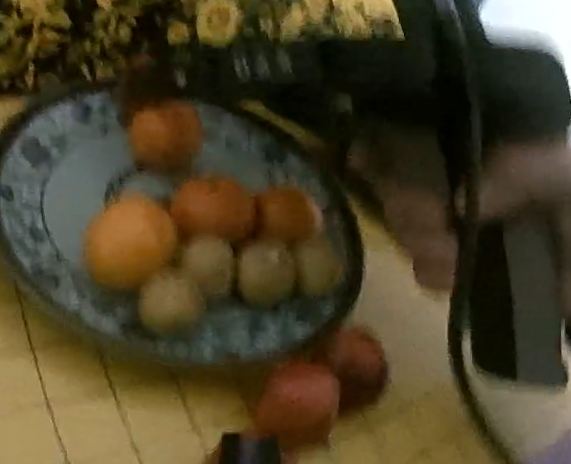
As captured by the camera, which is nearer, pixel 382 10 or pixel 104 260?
pixel 104 260

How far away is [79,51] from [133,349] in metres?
0.184

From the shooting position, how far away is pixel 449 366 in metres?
0.247

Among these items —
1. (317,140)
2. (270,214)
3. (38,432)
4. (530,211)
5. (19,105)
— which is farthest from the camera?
(317,140)

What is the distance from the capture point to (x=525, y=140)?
14.2 centimetres

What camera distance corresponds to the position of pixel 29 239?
176mm

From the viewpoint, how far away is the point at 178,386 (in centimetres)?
17.4

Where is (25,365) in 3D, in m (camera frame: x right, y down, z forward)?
(-0.089, 0.044, 0.152)

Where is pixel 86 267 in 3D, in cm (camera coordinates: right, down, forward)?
(-7.6, 1.2, 18.4)

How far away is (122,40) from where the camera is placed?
0.867ft

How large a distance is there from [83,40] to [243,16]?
0.318ft

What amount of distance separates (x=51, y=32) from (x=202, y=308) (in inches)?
7.01

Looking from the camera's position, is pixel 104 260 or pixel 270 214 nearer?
pixel 104 260

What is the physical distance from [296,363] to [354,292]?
0.180ft

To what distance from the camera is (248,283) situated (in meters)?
0.193

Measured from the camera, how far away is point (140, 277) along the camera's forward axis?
17.1 centimetres

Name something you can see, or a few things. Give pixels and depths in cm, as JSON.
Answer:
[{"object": "blue patterned fruit plate", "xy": [35, 169], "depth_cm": 20.2}]

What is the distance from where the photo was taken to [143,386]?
0.551ft
